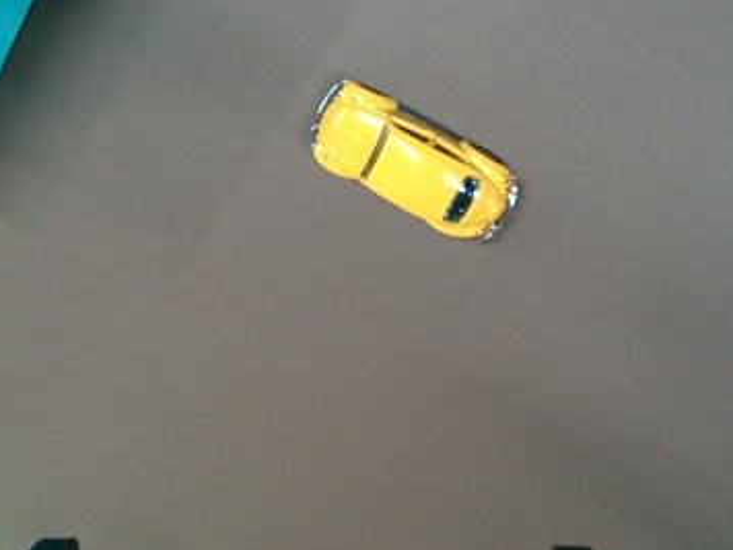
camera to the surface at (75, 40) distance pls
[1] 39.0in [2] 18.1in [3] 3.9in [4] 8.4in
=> 2
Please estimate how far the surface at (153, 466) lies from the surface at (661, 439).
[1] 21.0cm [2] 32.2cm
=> 2
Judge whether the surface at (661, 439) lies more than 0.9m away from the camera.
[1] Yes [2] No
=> 2
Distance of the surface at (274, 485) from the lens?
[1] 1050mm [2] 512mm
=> 2
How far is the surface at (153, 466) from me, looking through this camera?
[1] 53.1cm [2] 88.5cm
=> 1
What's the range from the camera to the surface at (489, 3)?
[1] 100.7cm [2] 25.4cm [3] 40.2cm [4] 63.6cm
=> 3
